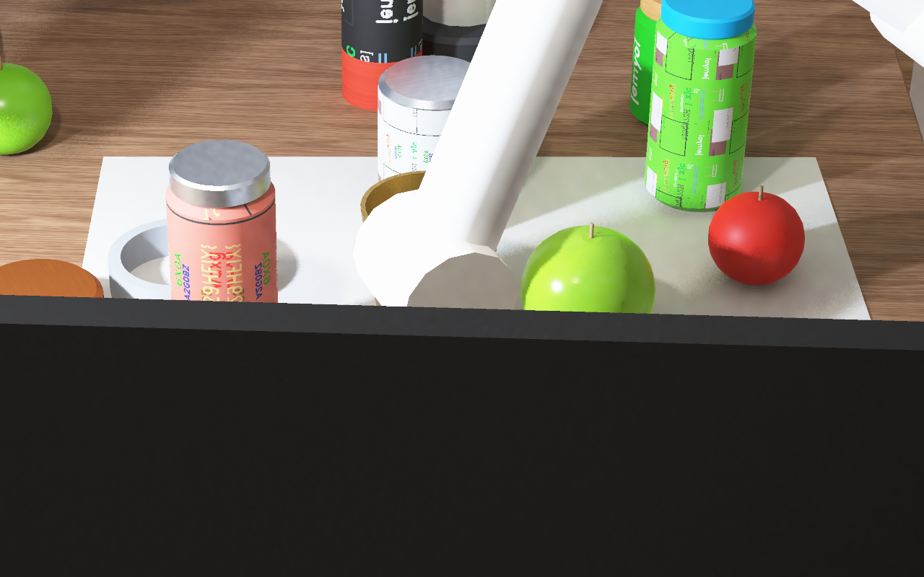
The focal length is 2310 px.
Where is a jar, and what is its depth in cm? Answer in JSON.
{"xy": [699, 102], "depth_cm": 154.5}
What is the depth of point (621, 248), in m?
1.412
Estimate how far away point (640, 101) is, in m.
1.690
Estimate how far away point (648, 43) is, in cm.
166.1
